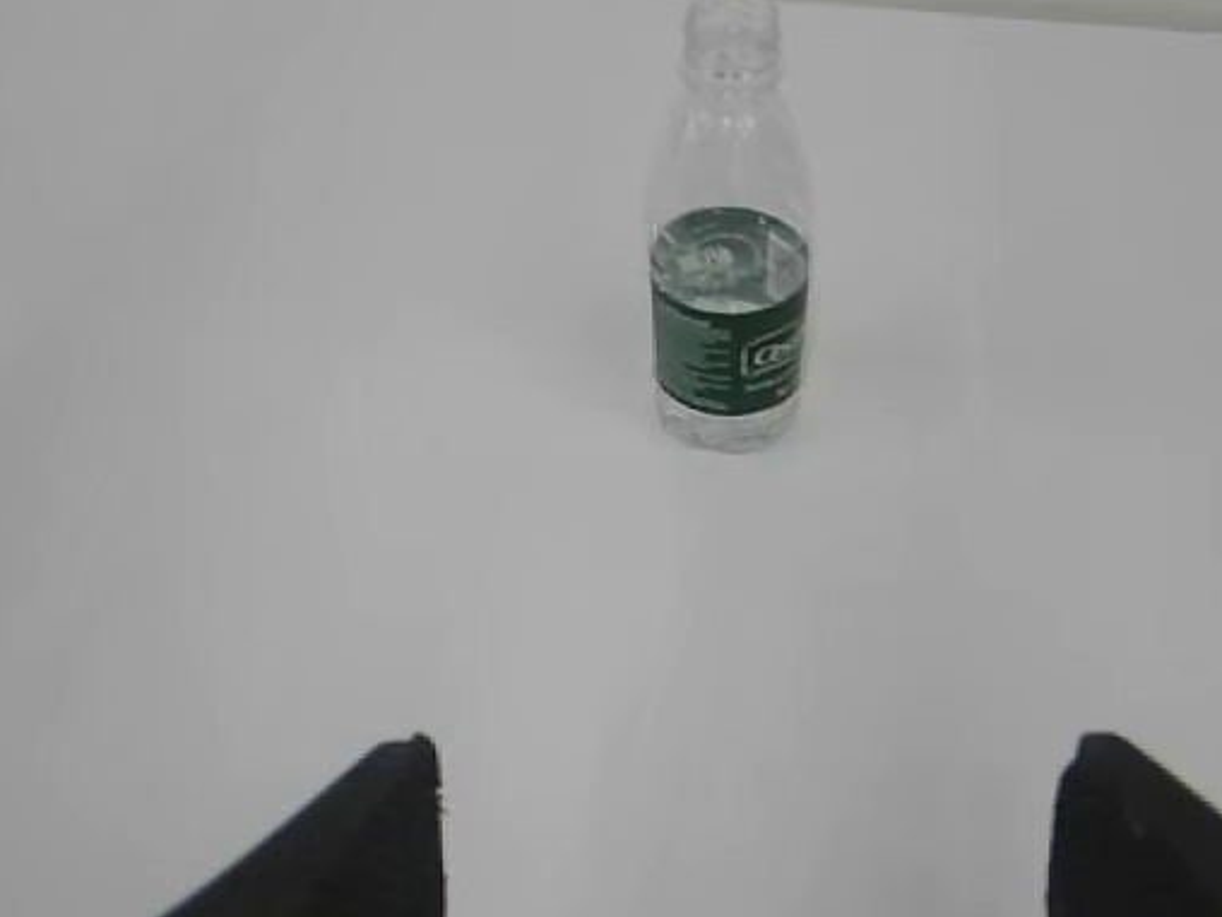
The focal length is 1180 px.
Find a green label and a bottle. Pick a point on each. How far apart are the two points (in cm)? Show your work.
Green label: pixel (730, 268), depth ≈ 39.8 cm
Bottle: pixel (730, 198), depth ≈ 38.4 cm
Offset across the image ≈ 2.0 cm
Depth offset = 39.8 - 38.4 = 1.4 cm
Straight-line distance = sqrt(offset across the image^2 + depth offset^2) = sqrt(2.0^2 + 1.4^2) = 2.4 cm
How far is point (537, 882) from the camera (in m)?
0.363
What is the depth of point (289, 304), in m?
0.519
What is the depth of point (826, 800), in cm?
37.9
